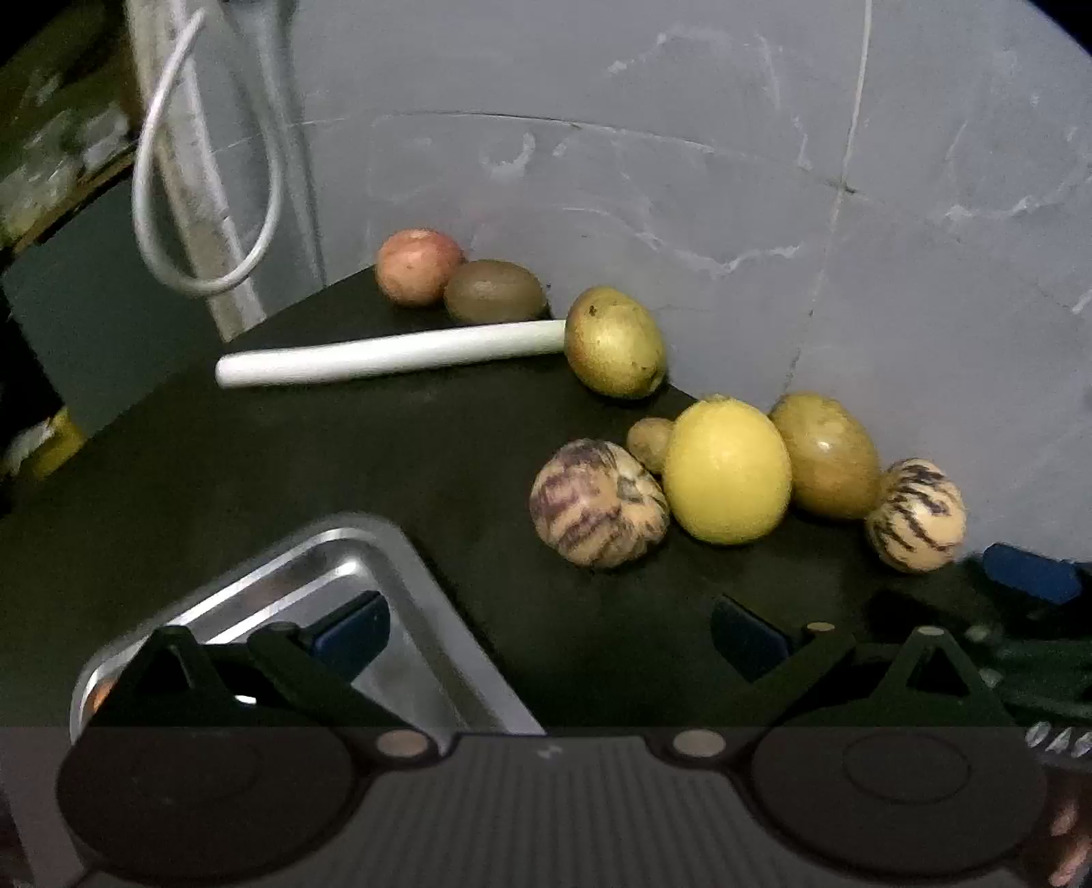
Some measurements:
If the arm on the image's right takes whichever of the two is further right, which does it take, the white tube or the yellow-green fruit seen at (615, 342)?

the yellow-green fruit

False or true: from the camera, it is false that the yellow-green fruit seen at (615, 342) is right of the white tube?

false

